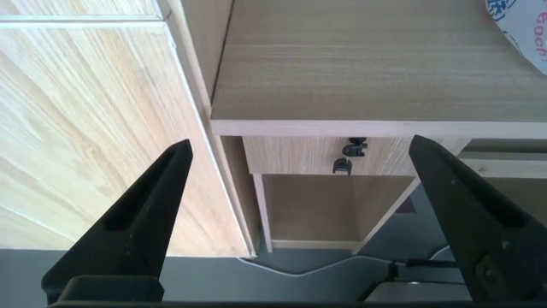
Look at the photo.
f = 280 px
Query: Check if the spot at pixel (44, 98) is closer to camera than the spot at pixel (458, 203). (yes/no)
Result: no
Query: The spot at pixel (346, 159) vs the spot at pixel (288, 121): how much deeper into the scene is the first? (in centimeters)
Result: Approximately 4.4 centimeters.
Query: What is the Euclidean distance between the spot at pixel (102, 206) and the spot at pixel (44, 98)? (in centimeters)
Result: That's roughly 25.4 centimeters.
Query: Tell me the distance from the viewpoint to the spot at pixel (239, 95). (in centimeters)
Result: The spot at pixel (239, 95) sits about 30.4 centimeters away.
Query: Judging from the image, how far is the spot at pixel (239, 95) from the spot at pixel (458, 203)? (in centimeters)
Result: Somewhere around 24.6 centimeters.
